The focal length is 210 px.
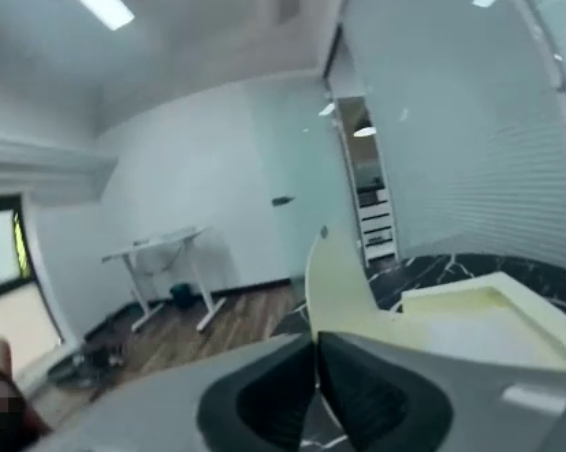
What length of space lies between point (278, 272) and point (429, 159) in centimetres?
189.3

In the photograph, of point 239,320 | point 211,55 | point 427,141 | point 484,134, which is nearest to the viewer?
point 484,134

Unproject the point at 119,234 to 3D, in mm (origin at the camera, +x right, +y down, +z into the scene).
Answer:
(-2176, 96, 2417)

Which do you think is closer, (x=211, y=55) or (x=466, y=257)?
(x=466, y=257)

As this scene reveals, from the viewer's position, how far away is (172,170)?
7.449 ft

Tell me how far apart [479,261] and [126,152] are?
132.28 inches

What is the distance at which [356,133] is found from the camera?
6.960 ft

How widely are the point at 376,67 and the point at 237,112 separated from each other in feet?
5.274

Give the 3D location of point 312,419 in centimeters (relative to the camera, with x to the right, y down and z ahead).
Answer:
(3.4, 27.3, 22.2)

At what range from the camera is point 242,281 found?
238.9cm

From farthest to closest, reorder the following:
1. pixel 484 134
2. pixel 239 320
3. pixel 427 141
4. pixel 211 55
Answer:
pixel 211 55 > pixel 239 320 > pixel 427 141 > pixel 484 134

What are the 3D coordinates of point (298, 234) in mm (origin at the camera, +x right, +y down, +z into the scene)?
(170, 89, 2235)

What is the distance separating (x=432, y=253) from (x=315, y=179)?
1.459m

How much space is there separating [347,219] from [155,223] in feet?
7.510

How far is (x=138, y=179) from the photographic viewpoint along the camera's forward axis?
2.312 meters

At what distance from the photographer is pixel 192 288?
8.108 feet

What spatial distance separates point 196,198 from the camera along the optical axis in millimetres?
2289

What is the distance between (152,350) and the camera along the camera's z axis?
1.547m

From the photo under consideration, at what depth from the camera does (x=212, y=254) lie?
236.8 centimetres

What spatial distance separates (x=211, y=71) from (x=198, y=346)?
292.8 cm

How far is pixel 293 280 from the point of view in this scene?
2305 millimetres

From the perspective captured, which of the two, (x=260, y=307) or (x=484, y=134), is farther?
(x=260, y=307)
